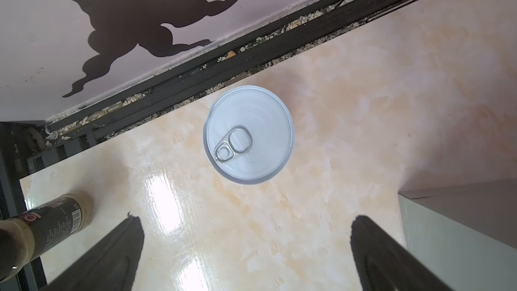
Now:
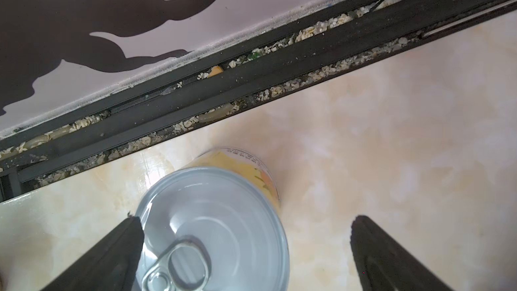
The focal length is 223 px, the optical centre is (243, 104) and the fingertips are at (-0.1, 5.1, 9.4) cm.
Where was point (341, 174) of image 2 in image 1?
[321, 106]
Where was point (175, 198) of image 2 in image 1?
[229, 106]
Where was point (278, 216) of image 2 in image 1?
[287, 111]
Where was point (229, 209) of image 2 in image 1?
[259, 108]
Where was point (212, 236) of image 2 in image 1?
[251, 123]
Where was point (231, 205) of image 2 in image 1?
[260, 106]
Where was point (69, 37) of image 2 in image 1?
[149, 26]
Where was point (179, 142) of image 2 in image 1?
[214, 96]
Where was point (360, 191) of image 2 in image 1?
[334, 116]
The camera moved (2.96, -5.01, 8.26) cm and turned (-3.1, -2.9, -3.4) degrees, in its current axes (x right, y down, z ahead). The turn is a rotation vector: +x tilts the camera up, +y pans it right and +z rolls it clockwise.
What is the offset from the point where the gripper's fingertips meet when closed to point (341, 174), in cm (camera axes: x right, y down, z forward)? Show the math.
Same point in image 1: (321, 106)
Lens distortion: small
Without the rotation = (321, 106) rotated by (3.1, 2.9, 3.4) degrees = (334, 99)
Parallax in y = 99 - 174 = -75 px
Pixels from centre = 99 - 104 = -5 px
Depth = (focal length * move down - pixels from centre * move ahead) / parallax = (223 * (-5.01) - (-5) * 8.26) / (-75) = (-1117.23 - (-41.3)) / (-75) = -1075.93 / (-75) = 14.3 cm
Right of the camera: about 6.3 cm
Down from the camera: about 4.2 cm
From the fingertips = (right, down, depth) - fingertips = (6.3, 4.2, 14.3) - (-0.1, 5.1, 9.4) = (6.4, -0.9, 4.9) cm
Between the fingers? no
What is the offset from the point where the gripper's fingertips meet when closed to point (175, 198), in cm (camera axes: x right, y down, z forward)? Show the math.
Same point in image 1: (229, 106)
Lens distortion: small
Without the rotation = (229, 106) rotated by (3.1, 2.9, 3.4) degrees = (241, 93)
Parallax in y = 93 - 198 = -105 px
Pixels from centre = 93 - 104 = -11 px
Depth = (focal length * move down - pixels from centre * move ahead) / parallax = (223 * (-5.01) - (-11) * 8.26) / (-105) = (-1117.23 - (-90.86)) / (-105) = -1026.37 / (-105) = 9.8 cm
Right of the camera: about -3.0 cm
Down from the camera: about 3.9 cm
From the fingertips = (right, down, depth) - fingertips = (-3.0, 3.9, 9.8) - (-0.1, 5.1, 9.4) = (-2.9, -1.2, 0.4) cm
Between the fingers? maybe
